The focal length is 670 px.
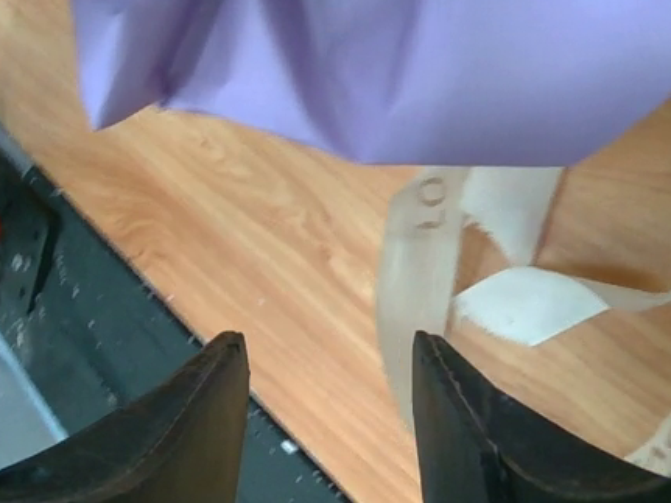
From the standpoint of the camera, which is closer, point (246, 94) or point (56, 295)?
point (246, 94)

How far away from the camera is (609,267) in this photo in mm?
187

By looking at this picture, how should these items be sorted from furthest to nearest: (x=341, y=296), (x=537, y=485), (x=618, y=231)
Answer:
(x=341, y=296)
(x=618, y=231)
(x=537, y=485)

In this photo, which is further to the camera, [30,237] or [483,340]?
[30,237]

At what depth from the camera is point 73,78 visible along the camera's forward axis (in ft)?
1.237

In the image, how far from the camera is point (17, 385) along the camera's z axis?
0.431 meters

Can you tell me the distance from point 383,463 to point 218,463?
13.9 cm

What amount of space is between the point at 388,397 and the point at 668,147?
0.404ft

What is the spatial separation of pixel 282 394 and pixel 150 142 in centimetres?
14.4

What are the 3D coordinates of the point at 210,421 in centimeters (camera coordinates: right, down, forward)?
(-2.0, 2.7, 10.6)

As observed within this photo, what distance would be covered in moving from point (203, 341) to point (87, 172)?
0.130 meters

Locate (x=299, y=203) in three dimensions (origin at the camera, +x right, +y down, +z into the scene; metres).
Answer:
(-0.014, -0.019, 0.266)

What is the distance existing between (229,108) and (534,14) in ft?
0.235

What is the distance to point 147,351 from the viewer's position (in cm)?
33.5

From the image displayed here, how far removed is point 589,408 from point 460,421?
0.382 ft

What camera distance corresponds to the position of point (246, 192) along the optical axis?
0.938 feet

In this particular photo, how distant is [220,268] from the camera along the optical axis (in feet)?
0.981

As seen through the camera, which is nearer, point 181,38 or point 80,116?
point 181,38

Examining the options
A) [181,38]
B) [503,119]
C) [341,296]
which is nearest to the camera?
[503,119]

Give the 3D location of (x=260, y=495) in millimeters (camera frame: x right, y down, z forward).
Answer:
(-32, 105, 283)

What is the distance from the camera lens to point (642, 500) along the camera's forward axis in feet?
0.136

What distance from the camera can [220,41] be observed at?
143 mm

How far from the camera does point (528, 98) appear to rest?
0.109m
